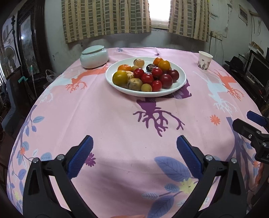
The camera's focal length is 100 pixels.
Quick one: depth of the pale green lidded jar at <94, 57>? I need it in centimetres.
about 37.7 cm
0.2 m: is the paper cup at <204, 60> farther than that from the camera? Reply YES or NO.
YES
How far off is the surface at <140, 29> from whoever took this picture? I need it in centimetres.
about 74.1 cm
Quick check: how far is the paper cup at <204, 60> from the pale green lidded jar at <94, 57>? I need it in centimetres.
about 47.7 cm
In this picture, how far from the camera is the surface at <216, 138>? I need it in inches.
about 6.6 in
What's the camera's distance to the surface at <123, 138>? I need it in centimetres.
about 18.7 cm
